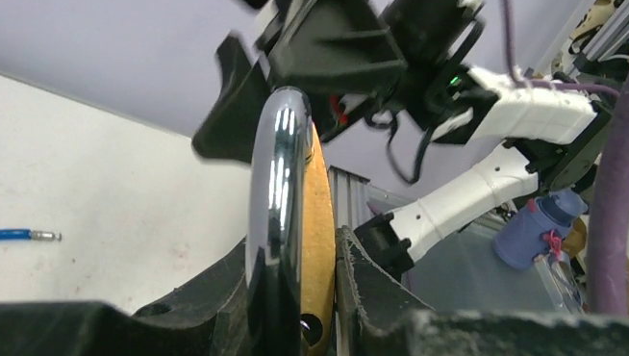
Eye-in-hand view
(1) Distance of the spot at x=122, y=354 from the lens? Report lengths in centimeters. Answer in a sentence.
Solution: By my estimate, the spot at x=122, y=354 is 3.3 centimeters from the camera.
(2) Need the closer of the spot at x=511, y=214 and the chrome shackle located at x=278, y=229 to the camera. Answer in a sentence.
Solution: From the camera's viewpoint, the closer of the spot at x=511, y=214 and the chrome shackle located at x=278, y=229 is the chrome shackle located at x=278, y=229.
(3) The spot at x=386, y=174 nearer to the lens than the spot at x=321, y=258? Answer yes or no.
Solution: no
(4) What's the depth of the spot at x=188, y=95 in this frame? Report lengths in centimeters. Answer in a sentence.
Solution: From where the picture was taken, the spot at x=188, y=95 is about 78.4 centimeters away.
(5) Depth estimate for the spot at x=64, y=160, please. Report lengths in centimeters. Answer in a sentence.
Solution: The spot at x=64, y=160 has a depth from the camera of 62.8 centimeters.
(6) From the camera, how far is the spot at x=20, y=266? Report lengths in centimeters. Answer in a sentence.
Solution: Relative to the camera, the spot at x=20, y=266 sits at a depth of 48.8 centimeters.
